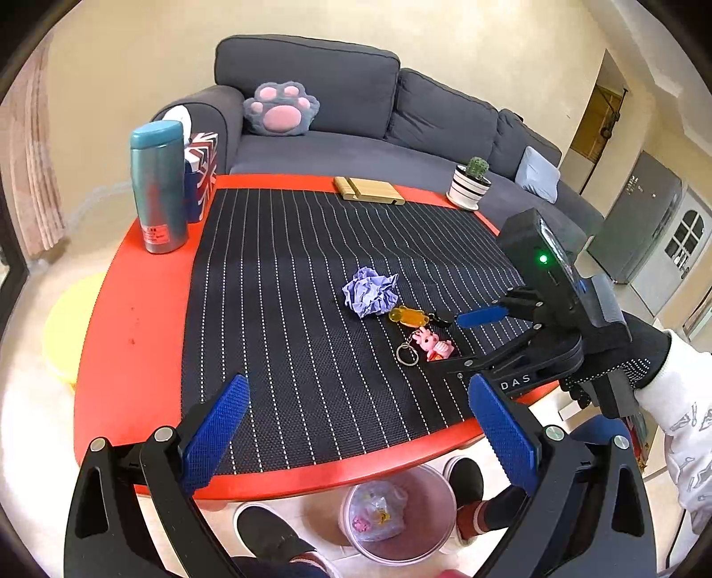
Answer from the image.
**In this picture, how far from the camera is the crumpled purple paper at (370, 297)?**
Depth: 10.6 inches.

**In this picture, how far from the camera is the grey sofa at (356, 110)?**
Depth: 38.4 inches.

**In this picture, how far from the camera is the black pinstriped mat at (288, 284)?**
Depth: 11.5 inches.

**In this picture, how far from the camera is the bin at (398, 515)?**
Depth: 19.1 inches.

